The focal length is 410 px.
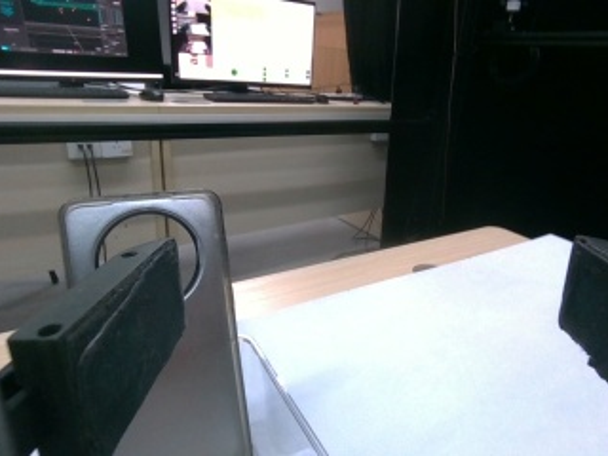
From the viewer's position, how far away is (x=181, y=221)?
225 millimetres

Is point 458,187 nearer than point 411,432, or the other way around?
point 411,432

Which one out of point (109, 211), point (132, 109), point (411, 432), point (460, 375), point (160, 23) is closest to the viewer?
point (109, 211)

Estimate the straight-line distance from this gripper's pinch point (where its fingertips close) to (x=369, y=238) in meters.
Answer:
2.119

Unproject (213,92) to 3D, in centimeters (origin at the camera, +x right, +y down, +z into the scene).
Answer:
(-36.8, -55.9, 171.9)

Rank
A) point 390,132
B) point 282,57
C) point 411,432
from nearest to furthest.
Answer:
point 411,432
point 390,132
point 282,57

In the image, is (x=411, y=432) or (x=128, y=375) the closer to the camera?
(x=128, y=375)

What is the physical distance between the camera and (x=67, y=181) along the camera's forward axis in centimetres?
124.9

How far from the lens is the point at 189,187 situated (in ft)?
4.851

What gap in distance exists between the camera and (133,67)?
153.8 cm

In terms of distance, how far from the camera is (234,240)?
75.23 inches

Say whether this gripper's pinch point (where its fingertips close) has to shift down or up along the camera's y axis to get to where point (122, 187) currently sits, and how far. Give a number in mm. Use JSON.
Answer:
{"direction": "up", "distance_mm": 136}

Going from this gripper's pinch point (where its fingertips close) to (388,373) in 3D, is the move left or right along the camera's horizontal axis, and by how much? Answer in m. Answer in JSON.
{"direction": "right", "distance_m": 0.051}

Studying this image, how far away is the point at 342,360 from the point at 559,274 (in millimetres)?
339

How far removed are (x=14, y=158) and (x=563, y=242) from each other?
52.14 inches

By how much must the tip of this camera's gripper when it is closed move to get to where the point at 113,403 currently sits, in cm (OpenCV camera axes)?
(-4.8, 2.1, -4.3)

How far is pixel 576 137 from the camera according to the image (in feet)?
4.096

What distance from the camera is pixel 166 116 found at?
1048 mm

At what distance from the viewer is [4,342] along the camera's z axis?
0.372m

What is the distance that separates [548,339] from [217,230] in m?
0.332

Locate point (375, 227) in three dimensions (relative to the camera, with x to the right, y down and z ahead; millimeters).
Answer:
(380, -5, 2165)

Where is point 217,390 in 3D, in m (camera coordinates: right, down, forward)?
(-0.048, 0.092, 0.236)

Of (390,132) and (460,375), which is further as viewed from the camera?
(390,132)

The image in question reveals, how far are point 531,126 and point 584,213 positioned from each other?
0.347 meters

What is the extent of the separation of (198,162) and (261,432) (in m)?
1.320

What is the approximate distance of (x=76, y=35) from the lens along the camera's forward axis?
4.659 ft

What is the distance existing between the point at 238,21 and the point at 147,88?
448 mm
